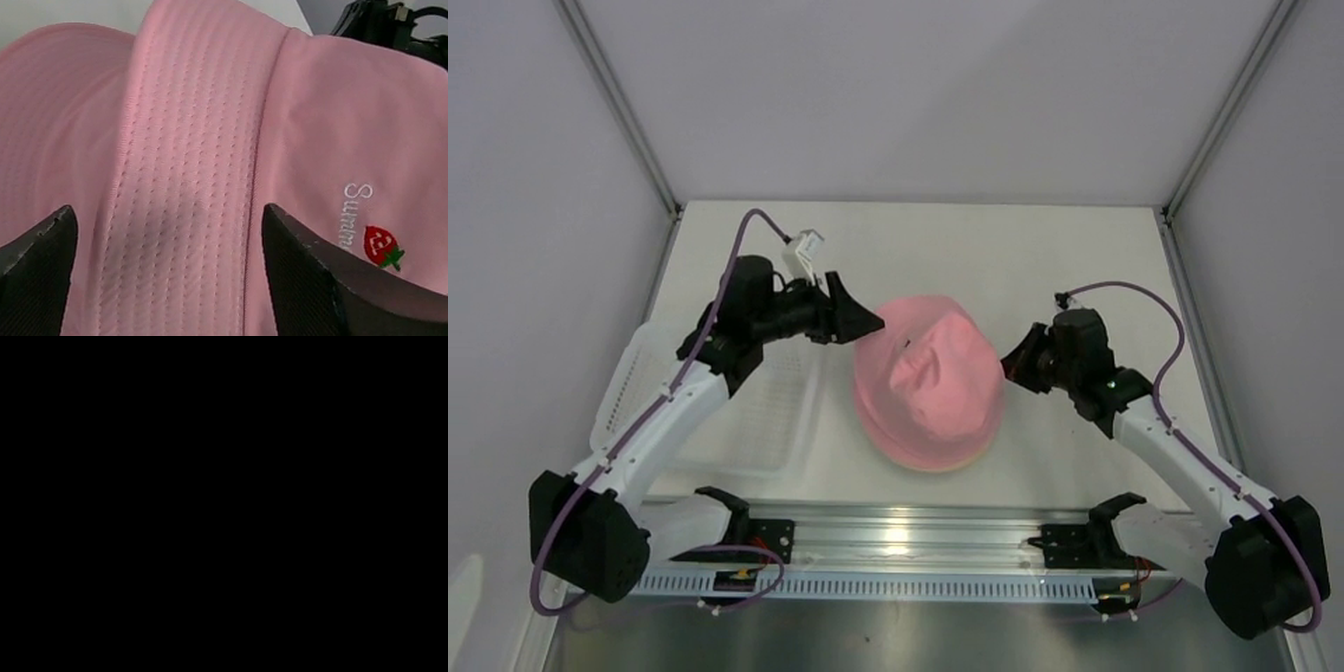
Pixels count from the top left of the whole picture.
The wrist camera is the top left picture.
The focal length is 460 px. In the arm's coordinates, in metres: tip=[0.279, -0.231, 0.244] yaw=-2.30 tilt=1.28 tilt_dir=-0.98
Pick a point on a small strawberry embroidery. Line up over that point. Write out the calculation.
Small strawberry embroidery: pixel (381, 245)
Where the gripper would land: (140, 216)
Gap right in the image ≈ 0.074 m
Gap up in the image ≈ -0.009 m
Image right, in the arm's axes = (cos(yaw), sin(yaw)) = (cos(-2.30), sin(-2.30)) = (-0.666, -0.746)
Image up, in the arm's axes = (-sin(yaw), cos(yaw)) = (0.746, -0.666)
Move = gap right × image right + gap up × image up = 0.074 × (-0.666, -0.746) + (-0.009) × (0.746, -0.666) = (-0.056, -0.049) m
New position = tip + move = (0.279, -0.231) + (-0.056, -0.049) = (0.223, -0.280) m
Distance to move = √((-0.056)² + (-0.049)²) = 0.074 m
Lined up to begin with (within 0.02 m)? 0.074 ≥ 0.02, so no
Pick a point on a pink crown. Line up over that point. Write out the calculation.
Pink crown: pixel (193, 227)
Where the gripper would land: (140, 216)
Gap right in the image ≈ 0.018 m
Gap up in the image ≈ -0.003 m
Image right, in the arm's axes = (cos(yaw), sin(yaw)) = (cos(-2.30), sin(-2.30)) = (-0.666, -0.746)
Image up, in the arm's axes = (-sin(yaw), cos(yaw)) = (0.746, -0.666)
Move = gap right × image right + gap up × image up = 0.018 × (-0.666, -0.746) + (-0.003) × (0.746, -0.666) = (-0.014, -0.011) m
New position = tip + move = (0.279, -0.231) + (-0.014, -0.011) = (0.265, -0.242) m
Distance to move = √((-0.014)² + (-0.011)²) = 0.018 m
Lined up to begin with (within 0.02 m)? 0.018 < 0.02, so yes
